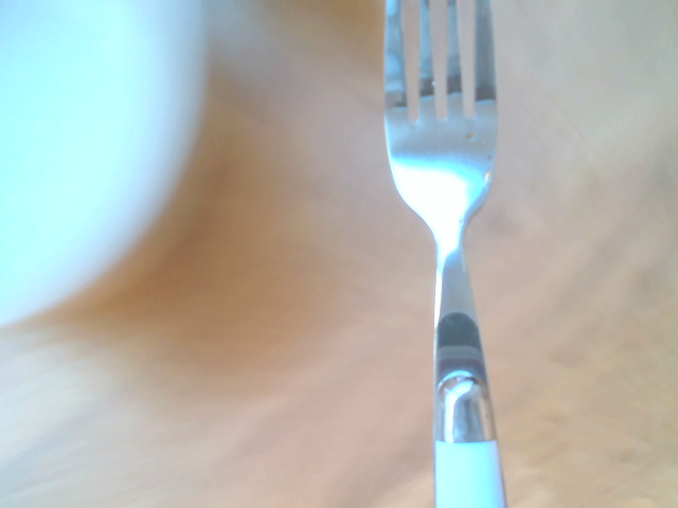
Can you estimate how far the spot at pixel column 19, row 398 is from the spot at pixel column 329, row 95? (in inches) Answer in JSON.
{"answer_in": 7}

How far would I have to move to get from the spot at pixel column 489, row 293 to the spot at pixel column 322, row 64 in a straight line? (in inches) Answer in JSON.
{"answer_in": 5}

Distance from camera to the spot at pixel column 489, row 293: does it exceed 8 inches? Answer in JSON.
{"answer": true}

Find the distance between the spot at pixel column 231, row 328 and the camera. (in inches) Answer in JSON.
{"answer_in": 11}

What's the camera's distance to the spot at pixel column 201, row 337? (in inches) Answer in JSON.
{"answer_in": 11}

Is the gap between the camera and the spot at pixel column 19, row 398 smaller than 20 inches? Answer in JSON.
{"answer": true}

Give me the depth of the spot at pixel column 661, row 275. (in inches) Answer in JSON.
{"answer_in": 11}

How far from the camera would you say the spot at pixel column 322, row 64 is? (in inches) Answer in JSON.
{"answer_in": 12}

